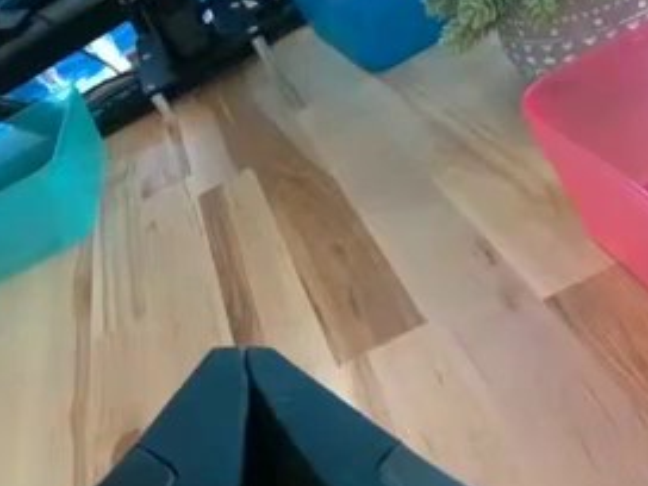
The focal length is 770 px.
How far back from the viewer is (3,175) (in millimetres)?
706

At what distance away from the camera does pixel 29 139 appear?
27.31 inches

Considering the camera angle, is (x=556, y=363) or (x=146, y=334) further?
(x=146, y=334)

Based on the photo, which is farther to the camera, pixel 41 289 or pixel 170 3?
pixel 170 3

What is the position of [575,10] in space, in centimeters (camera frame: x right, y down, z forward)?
(11.6, -11.0, 39.5)

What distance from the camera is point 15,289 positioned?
0.551 m

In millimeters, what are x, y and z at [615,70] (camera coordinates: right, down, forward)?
(116, -70, 341)

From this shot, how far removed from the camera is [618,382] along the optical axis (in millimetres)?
294

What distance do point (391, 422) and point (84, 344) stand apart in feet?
0.714

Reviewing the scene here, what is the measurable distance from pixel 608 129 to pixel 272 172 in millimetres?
229

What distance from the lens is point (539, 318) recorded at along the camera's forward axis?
331 mm

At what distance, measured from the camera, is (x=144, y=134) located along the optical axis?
2.270 ft

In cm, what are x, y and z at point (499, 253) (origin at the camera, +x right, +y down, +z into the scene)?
(7.7, 0.5, 37.2)

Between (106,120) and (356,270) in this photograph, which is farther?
(106,120)

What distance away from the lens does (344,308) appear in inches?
15.07

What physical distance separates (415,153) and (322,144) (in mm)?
80

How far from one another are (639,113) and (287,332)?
0.181 meters

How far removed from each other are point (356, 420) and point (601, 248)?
28.7 cm

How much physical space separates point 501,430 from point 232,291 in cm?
18.4

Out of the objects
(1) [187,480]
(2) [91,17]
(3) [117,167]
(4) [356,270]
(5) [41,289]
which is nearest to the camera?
(1) [187,480]

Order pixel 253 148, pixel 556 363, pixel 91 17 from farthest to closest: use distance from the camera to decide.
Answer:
pixel 91 17 → pixel 253 148 → pixel 556 363

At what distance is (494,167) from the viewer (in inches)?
16.74

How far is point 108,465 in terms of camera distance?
35.8 centimetres
